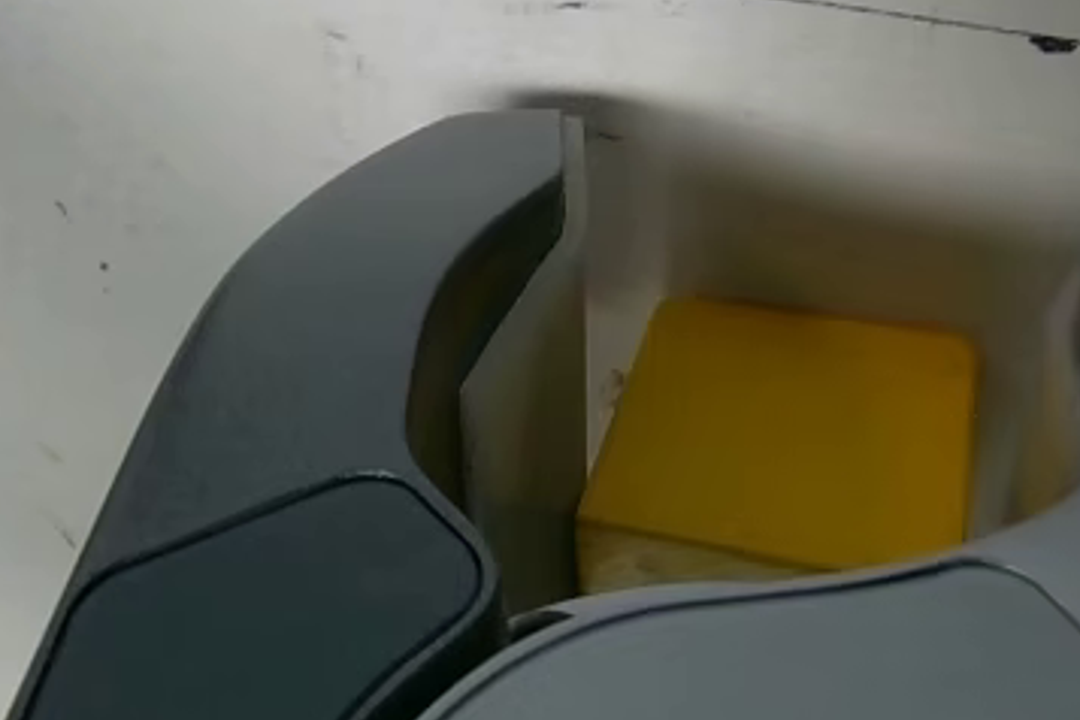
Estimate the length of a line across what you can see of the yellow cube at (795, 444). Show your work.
True size ≈ 3.9 cm
Edge pixels: (603, 444), (975, 444)
Size in pixels = 975 - 603 = 372 px
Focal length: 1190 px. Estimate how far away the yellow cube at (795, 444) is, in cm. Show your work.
Distance from the camera = focal length × true size / size in pixels = 1190 × 3.9 / 372 = 12.5 cm
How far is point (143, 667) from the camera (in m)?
0.067
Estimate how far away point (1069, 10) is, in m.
0.113
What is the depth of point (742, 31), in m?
0.125
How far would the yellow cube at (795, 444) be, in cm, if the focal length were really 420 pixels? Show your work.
Distance from the camera = focal length × true size / size in pixels = 420 × 3.9 / 372 = 4.4 cm
